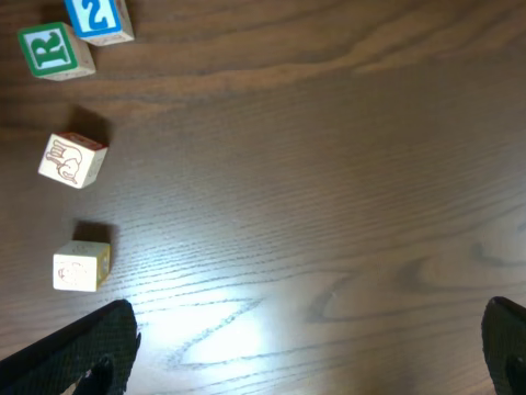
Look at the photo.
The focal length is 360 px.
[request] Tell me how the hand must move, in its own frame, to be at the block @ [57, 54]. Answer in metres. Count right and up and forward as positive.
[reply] (-0.164, 0.060, 0.178)
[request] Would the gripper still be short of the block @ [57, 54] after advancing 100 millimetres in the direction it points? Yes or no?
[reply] Yes.
